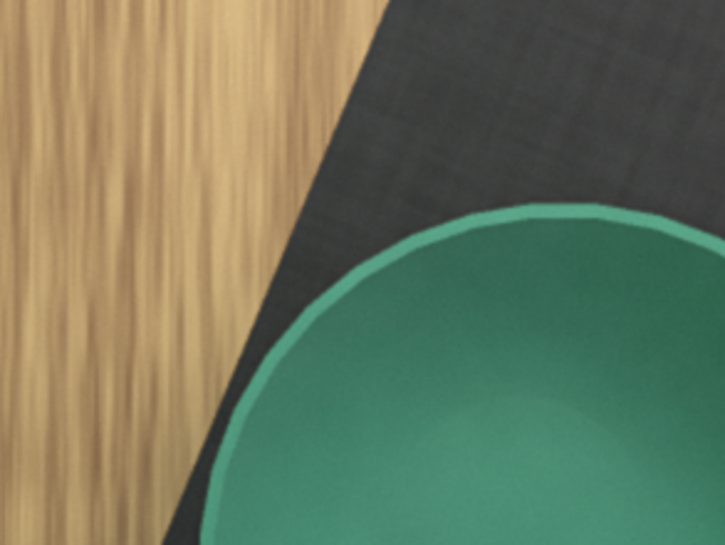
range to pixel (483,283) (inches): 10.2
range to pixel (268,137) (inches): 11.1
pixel (389,340) depth estimate (inches): 10.3
camera range to pixel (545,533) (inches): 10.9
pixel (723,234) depth (inches): 11.4
Euclidean distance pixel (483,283) to pixel (216,85) (inches): 3.6
